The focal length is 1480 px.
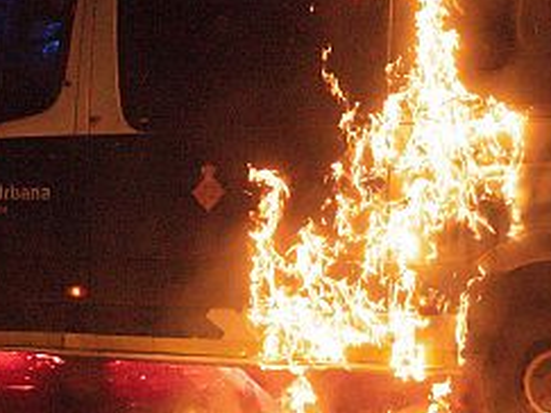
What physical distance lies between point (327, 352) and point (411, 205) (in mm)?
849

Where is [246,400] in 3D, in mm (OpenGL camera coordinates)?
(-150, -1029, -7955)

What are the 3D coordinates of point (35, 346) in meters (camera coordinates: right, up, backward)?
(-1.21, -0.71, -7.81)

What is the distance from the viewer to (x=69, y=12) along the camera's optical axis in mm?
7636

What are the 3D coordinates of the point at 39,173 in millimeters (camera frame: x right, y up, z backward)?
(-1174, 166, -7696)

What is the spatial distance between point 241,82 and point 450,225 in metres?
1.30

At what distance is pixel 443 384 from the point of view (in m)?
7.07

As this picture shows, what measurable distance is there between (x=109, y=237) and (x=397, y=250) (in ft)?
5.10

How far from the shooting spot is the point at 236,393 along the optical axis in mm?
8096

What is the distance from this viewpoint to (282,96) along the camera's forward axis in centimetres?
709

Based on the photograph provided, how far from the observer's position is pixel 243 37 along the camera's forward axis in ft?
23.6

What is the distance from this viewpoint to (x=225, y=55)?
724 cm

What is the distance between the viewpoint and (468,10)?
259 inches

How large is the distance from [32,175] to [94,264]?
1.88 ft

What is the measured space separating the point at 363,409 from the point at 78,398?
5.66ft

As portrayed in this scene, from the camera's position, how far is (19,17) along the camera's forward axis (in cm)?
780

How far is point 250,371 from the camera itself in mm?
8509

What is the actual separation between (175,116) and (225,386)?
1720 mm
